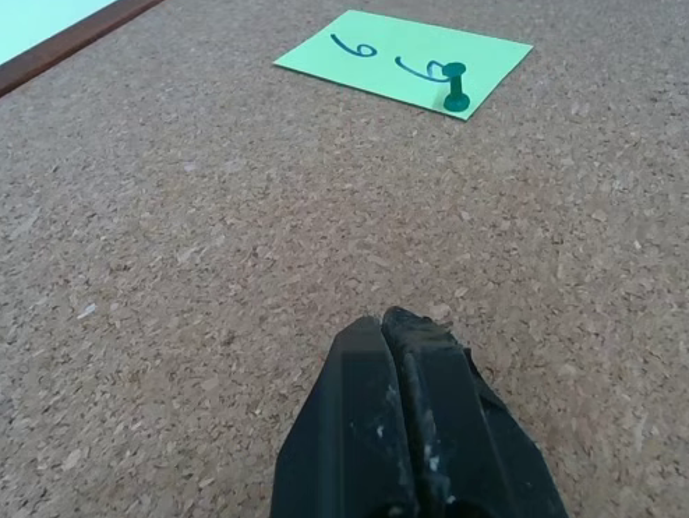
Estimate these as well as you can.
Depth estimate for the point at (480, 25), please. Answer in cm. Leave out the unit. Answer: 20.5
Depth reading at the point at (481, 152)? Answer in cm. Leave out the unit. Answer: 15.0
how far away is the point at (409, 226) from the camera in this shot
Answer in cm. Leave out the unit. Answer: 13.2
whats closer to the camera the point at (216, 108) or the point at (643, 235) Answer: point at (643, 235)
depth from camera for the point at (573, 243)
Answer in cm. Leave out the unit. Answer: 12.4
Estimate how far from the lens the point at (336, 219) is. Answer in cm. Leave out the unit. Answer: 13.6
